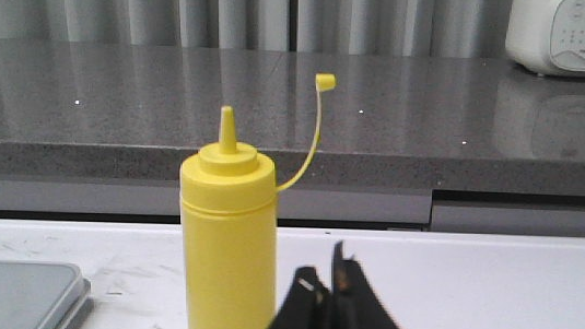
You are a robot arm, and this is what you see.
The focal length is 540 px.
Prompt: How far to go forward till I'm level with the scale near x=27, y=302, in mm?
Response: 250 millimeters

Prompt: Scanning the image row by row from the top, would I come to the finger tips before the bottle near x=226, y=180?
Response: no

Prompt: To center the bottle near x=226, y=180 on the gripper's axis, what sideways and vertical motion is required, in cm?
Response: 6.1 centimeters left, 5.7 centimeters down

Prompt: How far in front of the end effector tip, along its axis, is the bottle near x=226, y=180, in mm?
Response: 204 millimeters

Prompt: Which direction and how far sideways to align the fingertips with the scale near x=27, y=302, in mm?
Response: 227 millimeters left

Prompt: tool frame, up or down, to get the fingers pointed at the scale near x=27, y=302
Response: down

